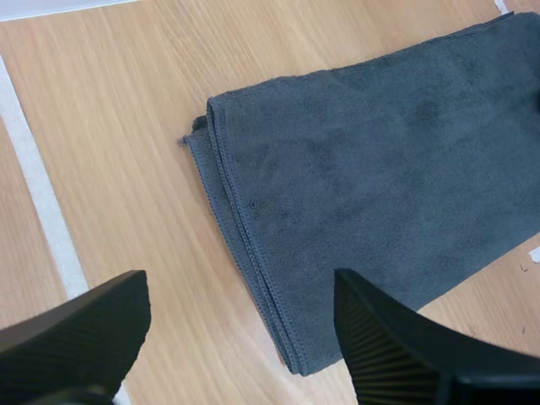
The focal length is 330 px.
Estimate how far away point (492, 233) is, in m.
0.274
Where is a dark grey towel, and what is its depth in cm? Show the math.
Location: (391, 168)
Opposite edges: (357, 65), (446, 290)
Apparent span = sqrt((446 - 357)**2 + (290 - 65)**2) = 242 px
Actual span ~ 19.4 cm
Depth = focal length * actual span / apparent span = 330 * 19.4 / 242 = 26.5 cm
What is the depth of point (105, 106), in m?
0.215
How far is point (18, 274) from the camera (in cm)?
18.4
